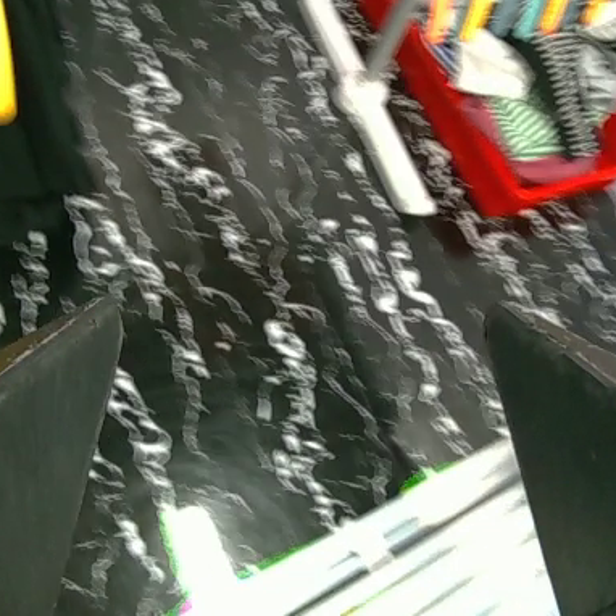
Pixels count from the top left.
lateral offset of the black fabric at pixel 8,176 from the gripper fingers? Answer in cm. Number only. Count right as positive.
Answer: -23.8
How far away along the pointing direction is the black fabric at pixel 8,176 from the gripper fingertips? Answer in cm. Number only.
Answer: 26.5
